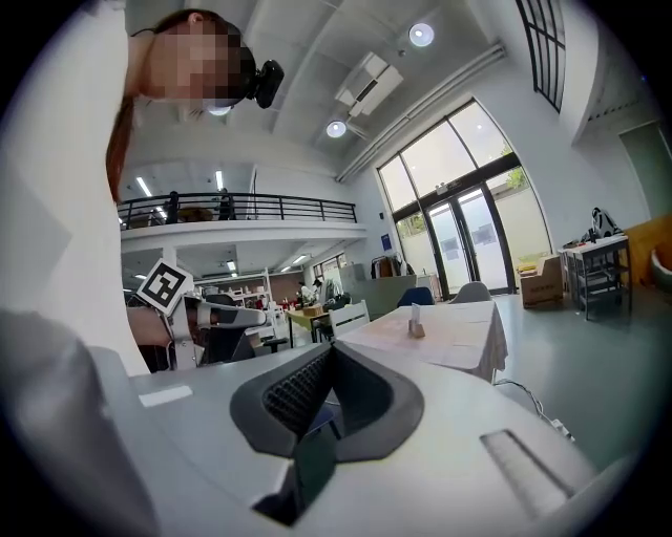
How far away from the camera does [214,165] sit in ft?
13.219

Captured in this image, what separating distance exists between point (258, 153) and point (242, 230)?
9.499 feet

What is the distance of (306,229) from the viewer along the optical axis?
410.6 cm

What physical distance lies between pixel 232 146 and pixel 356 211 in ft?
15.393

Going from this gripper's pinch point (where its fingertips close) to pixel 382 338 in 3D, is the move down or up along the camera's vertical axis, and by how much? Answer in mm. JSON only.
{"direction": "down", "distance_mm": 312}

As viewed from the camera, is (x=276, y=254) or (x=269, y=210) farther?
(x=276, y=254)

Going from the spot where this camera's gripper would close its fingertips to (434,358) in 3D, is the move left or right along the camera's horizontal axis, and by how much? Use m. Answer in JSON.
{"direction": "right", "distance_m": 0.338}

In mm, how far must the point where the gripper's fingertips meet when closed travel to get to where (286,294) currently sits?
7970

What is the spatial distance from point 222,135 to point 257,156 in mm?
1439

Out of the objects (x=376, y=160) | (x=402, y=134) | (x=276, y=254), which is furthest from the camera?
(x=276, y=254)

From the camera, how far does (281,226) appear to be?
371.2 centimetres

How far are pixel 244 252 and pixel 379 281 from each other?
13.914 ft

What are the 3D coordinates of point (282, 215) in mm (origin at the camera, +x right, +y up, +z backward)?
(-1390, 1344, -4067)

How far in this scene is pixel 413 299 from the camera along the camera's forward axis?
1579 millimetres

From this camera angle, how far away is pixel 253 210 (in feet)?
12.954

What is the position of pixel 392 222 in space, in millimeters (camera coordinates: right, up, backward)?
(1733, 1278, -4533)

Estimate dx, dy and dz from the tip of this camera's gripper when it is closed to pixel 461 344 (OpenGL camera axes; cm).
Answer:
(46.5, -23.4, -34.1)

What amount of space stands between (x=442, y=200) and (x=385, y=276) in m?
2.447

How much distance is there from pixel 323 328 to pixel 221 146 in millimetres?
5845

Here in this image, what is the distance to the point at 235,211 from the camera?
375.7 centimetres

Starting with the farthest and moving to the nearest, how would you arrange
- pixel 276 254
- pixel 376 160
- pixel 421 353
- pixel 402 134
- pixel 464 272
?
pixel 276 254, pixel 376 160, pixel 402 134, pixel 464 272, pixel 421 353

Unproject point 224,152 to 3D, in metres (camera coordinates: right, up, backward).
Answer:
(-3.368, 3.448, -3.654)

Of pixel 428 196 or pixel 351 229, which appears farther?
pixel 351 229

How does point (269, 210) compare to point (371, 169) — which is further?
point (371, 169)

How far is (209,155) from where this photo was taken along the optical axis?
11.377 ft

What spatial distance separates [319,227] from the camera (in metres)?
4.286

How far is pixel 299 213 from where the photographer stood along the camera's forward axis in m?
4.468
